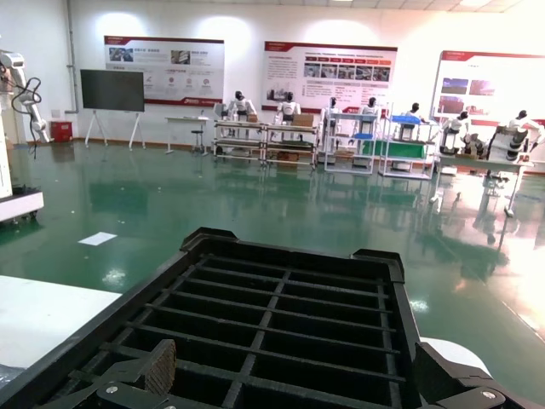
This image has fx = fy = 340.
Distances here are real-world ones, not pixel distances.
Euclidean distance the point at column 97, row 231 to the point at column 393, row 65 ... 5.39 m.
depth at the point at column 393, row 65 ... 5.81 m.
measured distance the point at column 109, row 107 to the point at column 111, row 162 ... 1.67 m.
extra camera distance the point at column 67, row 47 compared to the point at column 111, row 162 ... 0.99 m.
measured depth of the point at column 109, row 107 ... 6.49 m.
